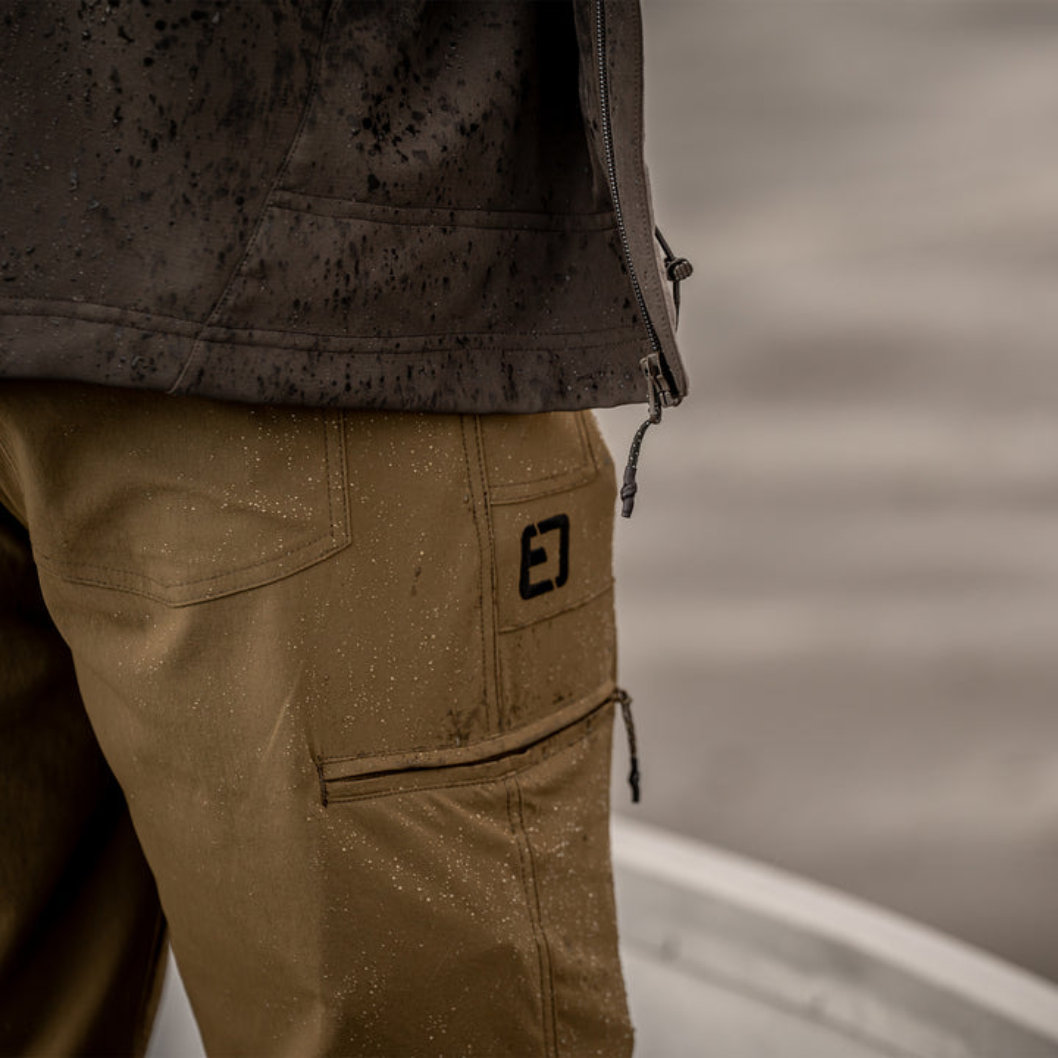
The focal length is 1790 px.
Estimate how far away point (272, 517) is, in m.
0.76
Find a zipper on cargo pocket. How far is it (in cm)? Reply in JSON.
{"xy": [456, 760], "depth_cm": 79.4}
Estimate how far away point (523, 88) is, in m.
0.80
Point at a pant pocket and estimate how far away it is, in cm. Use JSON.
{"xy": [180, 492], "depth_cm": 76.4}
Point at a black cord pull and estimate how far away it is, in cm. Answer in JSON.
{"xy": [631, 738], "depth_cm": 91.0}
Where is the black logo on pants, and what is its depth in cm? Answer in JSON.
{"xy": [542, 556], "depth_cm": 81.9}
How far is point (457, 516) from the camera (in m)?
0.79
